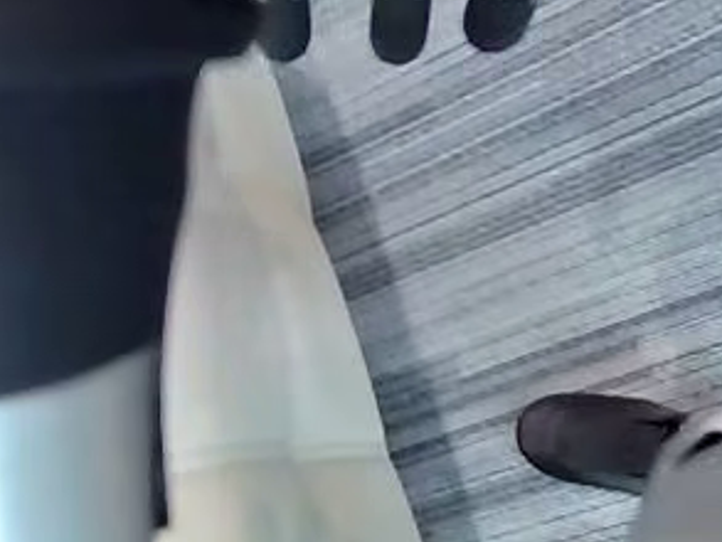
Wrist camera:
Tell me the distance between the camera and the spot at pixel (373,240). About 0.666 m
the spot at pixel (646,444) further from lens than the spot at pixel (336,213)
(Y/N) N
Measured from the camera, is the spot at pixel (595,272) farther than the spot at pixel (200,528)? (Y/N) Y
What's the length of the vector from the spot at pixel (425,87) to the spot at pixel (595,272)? About 0.220 m
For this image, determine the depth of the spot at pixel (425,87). About 0.676 m
